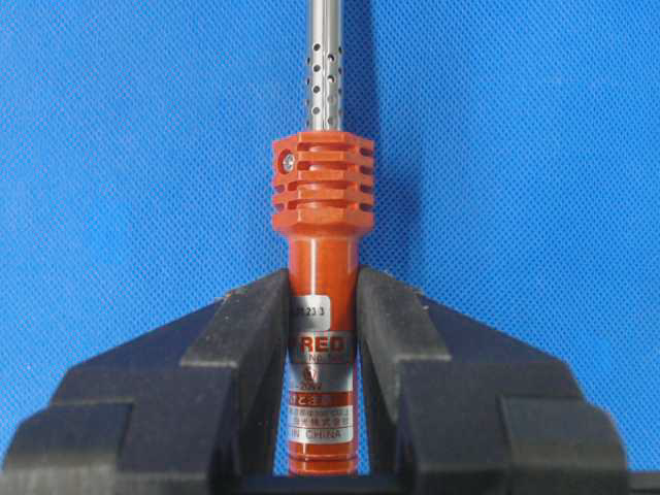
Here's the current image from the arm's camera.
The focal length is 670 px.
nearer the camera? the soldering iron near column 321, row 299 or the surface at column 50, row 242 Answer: the soldering iron near column 321, row 299
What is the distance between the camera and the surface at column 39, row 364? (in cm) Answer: about 17.8 cm
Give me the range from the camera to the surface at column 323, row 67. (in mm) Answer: about 158 mm
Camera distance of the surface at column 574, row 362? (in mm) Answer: about 175 mm
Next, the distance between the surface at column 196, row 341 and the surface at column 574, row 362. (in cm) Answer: about 11.5 cm
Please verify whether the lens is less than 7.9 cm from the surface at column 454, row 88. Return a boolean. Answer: false
